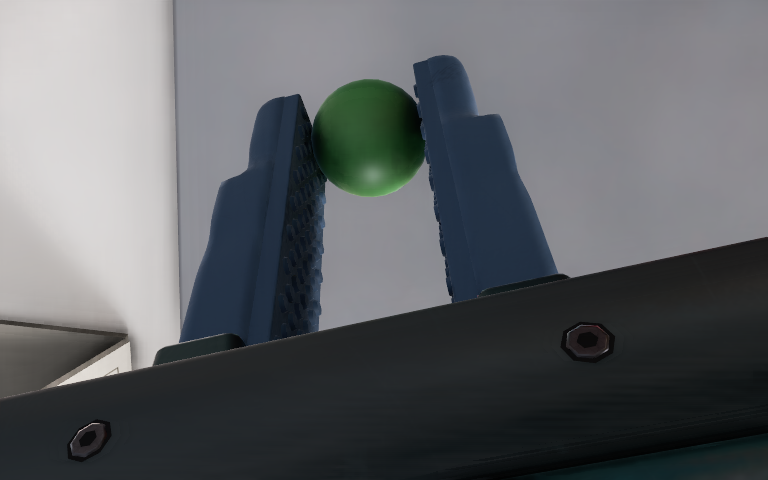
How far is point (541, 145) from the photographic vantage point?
22.6cm

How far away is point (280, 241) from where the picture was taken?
106mm

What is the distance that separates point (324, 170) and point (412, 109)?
0.023 metres

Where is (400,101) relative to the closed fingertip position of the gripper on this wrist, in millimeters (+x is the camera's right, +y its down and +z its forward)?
(7, 0, -14)

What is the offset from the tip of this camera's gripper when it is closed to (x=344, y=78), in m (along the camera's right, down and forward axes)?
(-0.009, -0.026, 0.068)

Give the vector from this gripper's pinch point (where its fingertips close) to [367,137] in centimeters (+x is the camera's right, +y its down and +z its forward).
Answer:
(0.1, 0.8, -1.8)

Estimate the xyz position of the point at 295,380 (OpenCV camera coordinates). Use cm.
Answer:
(-0.9, 1.4, 6.5)

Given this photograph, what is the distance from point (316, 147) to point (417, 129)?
0.022 meters

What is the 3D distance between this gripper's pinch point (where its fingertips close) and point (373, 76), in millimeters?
73

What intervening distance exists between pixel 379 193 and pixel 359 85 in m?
0.023

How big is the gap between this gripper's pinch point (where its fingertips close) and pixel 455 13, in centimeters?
7.8

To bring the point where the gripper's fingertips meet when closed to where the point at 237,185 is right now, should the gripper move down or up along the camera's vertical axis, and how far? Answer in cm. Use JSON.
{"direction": "down", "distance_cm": 1.9}

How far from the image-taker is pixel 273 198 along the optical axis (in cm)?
11.5

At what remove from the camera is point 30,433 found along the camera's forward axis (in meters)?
0.069

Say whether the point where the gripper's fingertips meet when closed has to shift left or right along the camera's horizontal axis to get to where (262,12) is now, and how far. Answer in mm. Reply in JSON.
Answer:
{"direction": "left", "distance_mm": 35}

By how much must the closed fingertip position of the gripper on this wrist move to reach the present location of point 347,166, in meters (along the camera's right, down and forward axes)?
(-0.004, 0.013, -0.015)

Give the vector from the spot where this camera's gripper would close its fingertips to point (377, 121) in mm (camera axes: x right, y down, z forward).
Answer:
(3, 5, -18)

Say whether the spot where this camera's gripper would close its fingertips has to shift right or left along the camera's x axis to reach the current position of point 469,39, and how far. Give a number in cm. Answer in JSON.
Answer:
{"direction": "right", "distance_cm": 3.2}

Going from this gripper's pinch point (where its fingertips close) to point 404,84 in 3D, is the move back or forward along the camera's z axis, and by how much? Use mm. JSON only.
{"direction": "forward", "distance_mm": 69}

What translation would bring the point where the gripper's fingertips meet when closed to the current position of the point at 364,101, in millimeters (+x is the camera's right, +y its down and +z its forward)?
(0, 0, -17)
